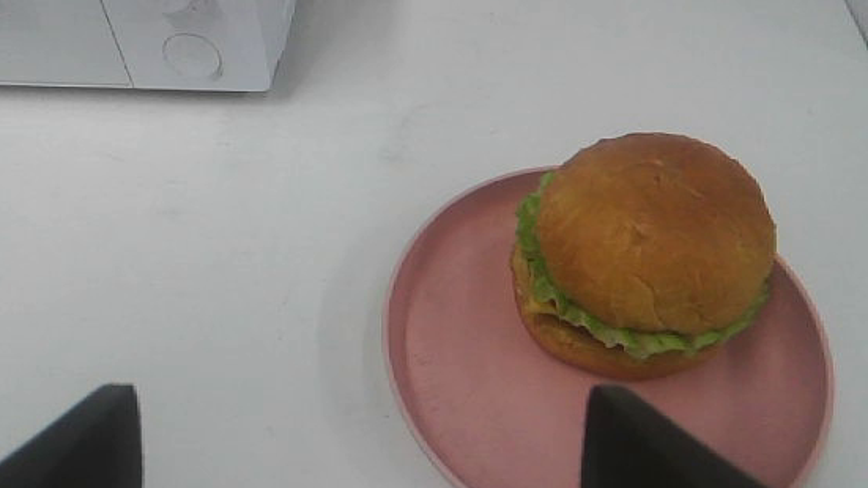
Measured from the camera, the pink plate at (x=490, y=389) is 392 mm away.
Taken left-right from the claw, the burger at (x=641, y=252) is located 120 mm to the right.
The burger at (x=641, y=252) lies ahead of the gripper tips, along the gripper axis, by 201 mm.
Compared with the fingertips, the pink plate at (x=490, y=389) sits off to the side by 68 mm to the right.
